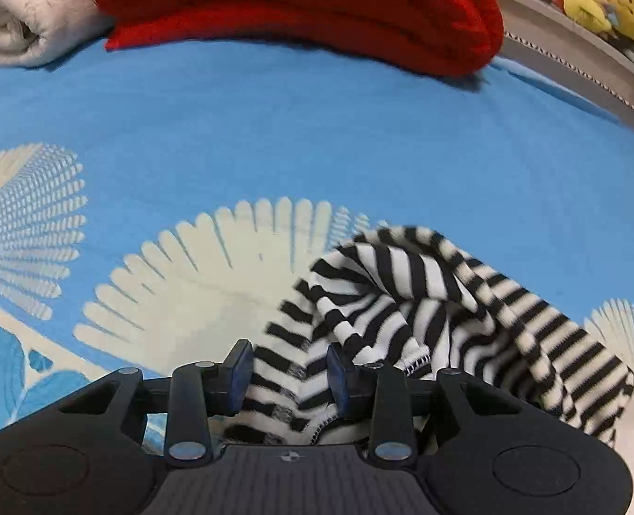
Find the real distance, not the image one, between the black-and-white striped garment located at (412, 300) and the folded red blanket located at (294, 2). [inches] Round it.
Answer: 16 inches.
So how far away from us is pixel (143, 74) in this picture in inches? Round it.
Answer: 16 inches.
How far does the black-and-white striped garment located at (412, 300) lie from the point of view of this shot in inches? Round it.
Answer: 8 inches.
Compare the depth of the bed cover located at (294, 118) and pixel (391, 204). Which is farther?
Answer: The bed cover located at (294, 118).
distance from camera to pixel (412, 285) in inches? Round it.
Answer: 8 inches.
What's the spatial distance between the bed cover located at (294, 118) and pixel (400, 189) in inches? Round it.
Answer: 5 inches.
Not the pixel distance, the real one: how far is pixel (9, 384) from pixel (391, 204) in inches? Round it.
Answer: 13 inches.
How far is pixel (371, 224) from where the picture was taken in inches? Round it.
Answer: 11 inches.
